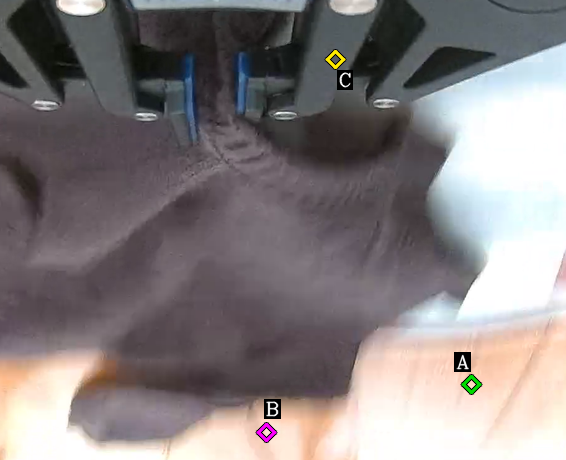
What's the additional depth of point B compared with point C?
54.7 cm.
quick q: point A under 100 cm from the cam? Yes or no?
Yes.
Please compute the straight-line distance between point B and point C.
63.6 cm.
